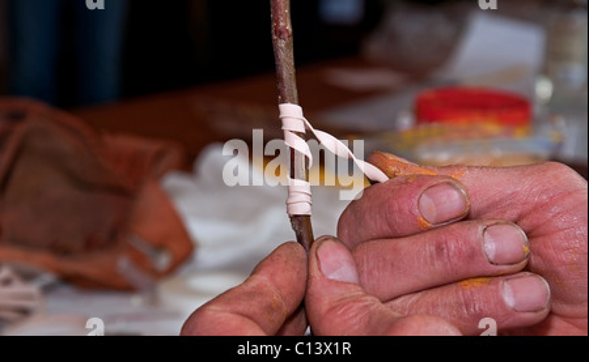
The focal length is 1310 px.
approx. length of the red object @ (473, 106) (mm): 72
the pink elastic tie @ (300, 145) range from camera (mm): 393
the red object @ (473, 106) camera distance (mm): 823
Distance (the pink elastic tie @ (300, 145), the red object @ (473, 106)) (mm): 445
